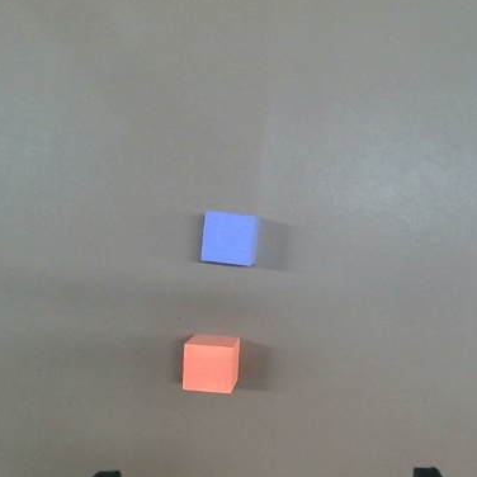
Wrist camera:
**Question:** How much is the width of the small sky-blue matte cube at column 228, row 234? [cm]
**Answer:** About 6 cm.

